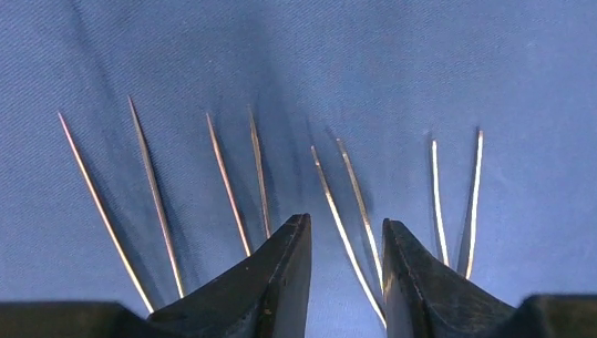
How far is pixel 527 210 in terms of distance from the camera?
163 millimetres

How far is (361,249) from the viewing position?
16.5 centimetres

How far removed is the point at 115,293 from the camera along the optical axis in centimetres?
16.5

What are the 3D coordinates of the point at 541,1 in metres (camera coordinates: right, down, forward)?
(0.069, -0.048, 0.130)

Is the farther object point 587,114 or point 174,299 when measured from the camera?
point 174,299

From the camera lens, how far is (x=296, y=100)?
13.9 centimetres

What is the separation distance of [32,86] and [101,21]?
0.084ft

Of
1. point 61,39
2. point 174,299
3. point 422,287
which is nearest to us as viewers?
point 422,287

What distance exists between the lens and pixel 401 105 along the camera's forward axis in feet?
0.465

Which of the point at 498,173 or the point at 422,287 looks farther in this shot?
the point at 498,173

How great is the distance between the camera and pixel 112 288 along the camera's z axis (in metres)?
0.164

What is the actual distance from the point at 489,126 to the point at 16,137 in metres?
0.137

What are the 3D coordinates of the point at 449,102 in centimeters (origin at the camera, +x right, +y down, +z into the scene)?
(4.6, -2.0, 14.2)

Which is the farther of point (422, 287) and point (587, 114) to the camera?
point (587, 114)

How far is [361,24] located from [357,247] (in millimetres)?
75

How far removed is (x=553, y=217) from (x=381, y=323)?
0.076 m

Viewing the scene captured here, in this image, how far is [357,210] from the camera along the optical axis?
15.8 cm

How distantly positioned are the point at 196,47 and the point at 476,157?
92 mm

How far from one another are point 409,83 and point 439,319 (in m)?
0.085

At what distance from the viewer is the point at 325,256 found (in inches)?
6.50

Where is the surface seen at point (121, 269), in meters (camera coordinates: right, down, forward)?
(-0.056, 0.033, 0.161)

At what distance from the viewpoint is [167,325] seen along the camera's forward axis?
7.1 centimetres

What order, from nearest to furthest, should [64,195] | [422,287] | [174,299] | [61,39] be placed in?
[422,287] < [61,39] < [64,195] < [174,299]
